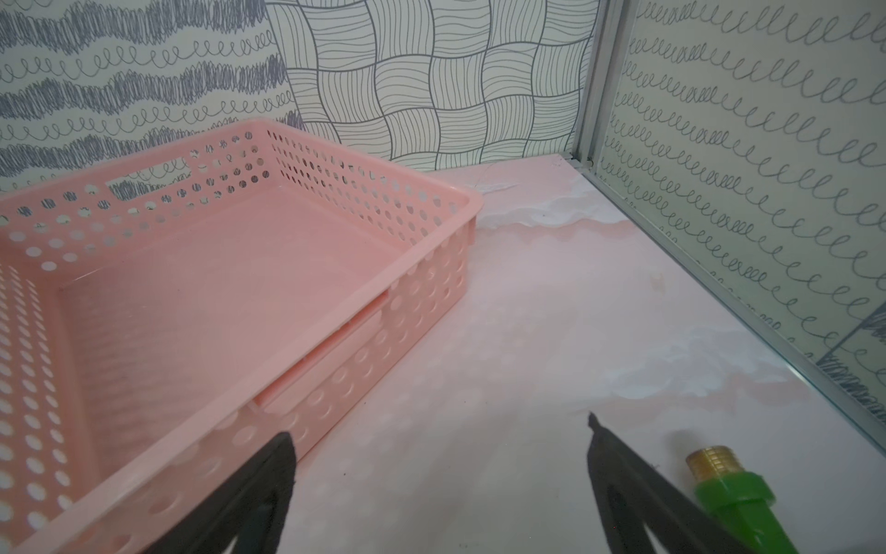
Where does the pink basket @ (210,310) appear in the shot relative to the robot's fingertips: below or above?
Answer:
above
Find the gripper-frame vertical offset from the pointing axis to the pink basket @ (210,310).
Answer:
5.3 centimeters down
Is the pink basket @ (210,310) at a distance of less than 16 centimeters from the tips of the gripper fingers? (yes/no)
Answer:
no
